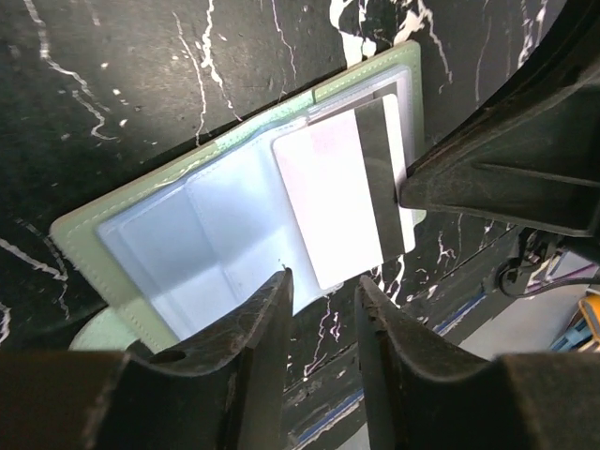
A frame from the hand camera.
Tell me the width of the white credit card in the real world. -> 0.053 m.
